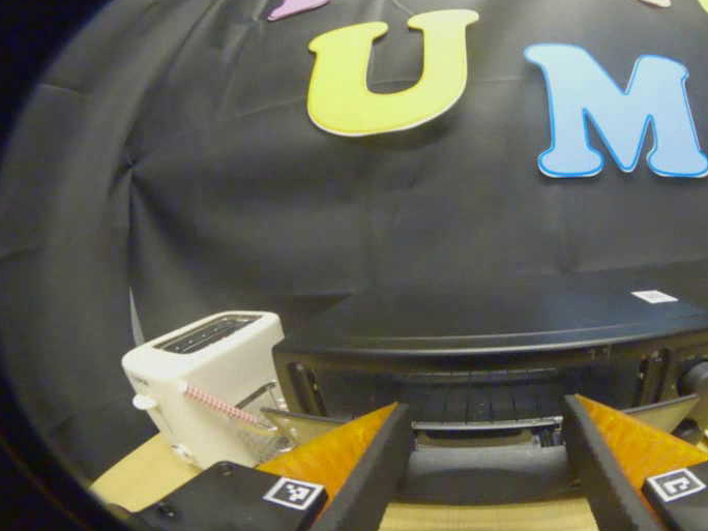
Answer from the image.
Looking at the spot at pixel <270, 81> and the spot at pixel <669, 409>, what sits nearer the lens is the spot at pixel <669, 409>.
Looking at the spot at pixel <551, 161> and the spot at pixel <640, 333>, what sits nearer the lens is the spot at pixel <640, 333>.
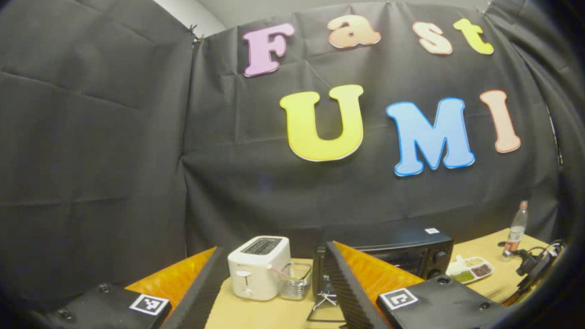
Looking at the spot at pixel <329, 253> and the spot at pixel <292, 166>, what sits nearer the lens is the spot at pixel <329, 253>.
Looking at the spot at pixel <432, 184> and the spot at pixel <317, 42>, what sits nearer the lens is the spot at pixel <432, 184>.
